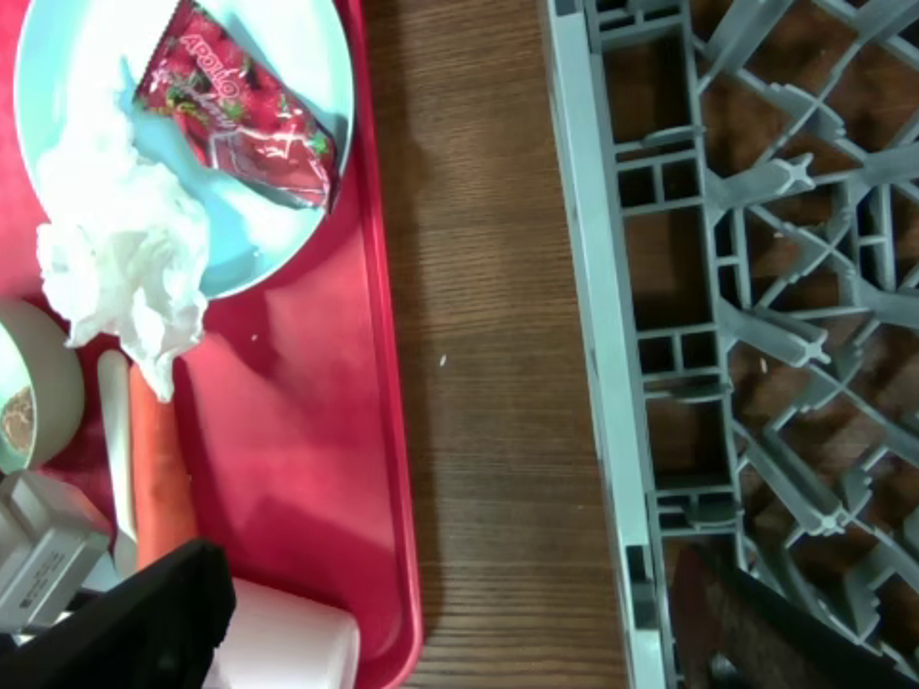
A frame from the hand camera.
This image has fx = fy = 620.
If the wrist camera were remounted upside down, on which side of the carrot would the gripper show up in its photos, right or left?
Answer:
left
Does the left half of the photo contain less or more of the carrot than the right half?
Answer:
more
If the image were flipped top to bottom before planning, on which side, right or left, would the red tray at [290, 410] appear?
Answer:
left
